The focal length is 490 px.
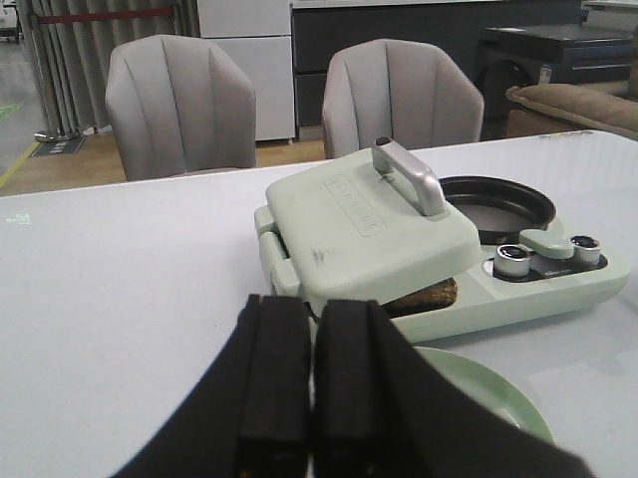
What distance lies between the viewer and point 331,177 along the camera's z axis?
1.904 feet

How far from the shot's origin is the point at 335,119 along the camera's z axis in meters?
1.365

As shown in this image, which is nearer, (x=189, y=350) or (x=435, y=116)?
(x=189, y=350)

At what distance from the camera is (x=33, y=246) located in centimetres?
70.0

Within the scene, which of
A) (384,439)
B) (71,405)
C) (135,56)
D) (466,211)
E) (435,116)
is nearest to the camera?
(384,439)

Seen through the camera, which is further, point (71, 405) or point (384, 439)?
point (71, 405)

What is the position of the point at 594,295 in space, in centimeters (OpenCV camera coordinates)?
(27.4, 7.8, 49.2)

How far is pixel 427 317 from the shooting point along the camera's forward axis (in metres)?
0.444

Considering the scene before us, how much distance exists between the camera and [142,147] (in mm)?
1621

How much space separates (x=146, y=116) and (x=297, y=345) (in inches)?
66.44

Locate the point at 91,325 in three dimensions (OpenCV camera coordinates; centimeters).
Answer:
(-24.7, 11.7, 53.3)

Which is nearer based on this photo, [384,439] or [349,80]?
[384,439]

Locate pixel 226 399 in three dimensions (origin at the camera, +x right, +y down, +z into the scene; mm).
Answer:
(-14, 28, 76)

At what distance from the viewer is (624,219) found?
72.6 centimetres

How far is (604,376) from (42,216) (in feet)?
2.602

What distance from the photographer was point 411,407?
73 millimetres

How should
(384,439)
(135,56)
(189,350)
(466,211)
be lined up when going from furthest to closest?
(135,56), (466,211), (189,350), (384,439)

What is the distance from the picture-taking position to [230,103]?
1.709m

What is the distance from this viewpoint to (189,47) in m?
1.700

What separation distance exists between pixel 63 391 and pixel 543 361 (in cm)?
44.5

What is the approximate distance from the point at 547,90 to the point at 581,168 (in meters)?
1.057

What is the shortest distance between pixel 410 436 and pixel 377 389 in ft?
0.064

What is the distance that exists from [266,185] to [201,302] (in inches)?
13.92
